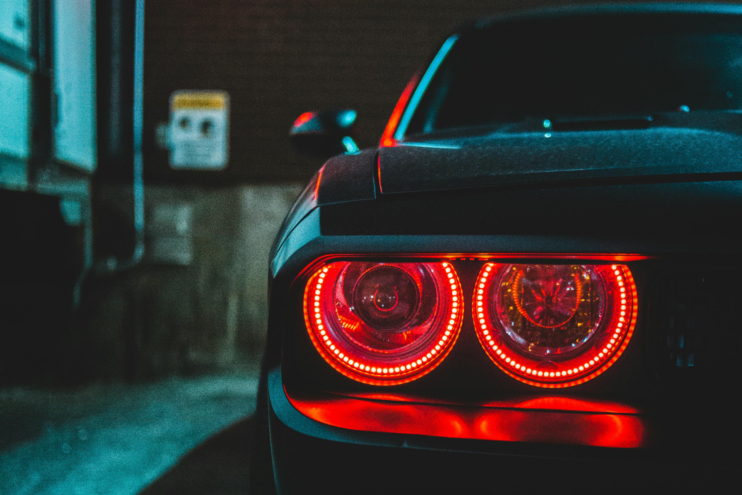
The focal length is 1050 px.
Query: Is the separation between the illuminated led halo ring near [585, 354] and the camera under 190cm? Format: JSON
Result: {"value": true}
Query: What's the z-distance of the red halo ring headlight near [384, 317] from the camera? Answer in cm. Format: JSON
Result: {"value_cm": 111.4}
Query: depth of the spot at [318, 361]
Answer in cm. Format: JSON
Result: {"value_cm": 112.1}
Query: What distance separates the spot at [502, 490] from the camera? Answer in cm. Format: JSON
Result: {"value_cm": 102.0}
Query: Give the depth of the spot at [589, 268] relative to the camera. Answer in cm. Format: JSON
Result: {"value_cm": 108.4}
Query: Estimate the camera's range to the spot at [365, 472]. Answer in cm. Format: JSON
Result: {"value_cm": 104.7}
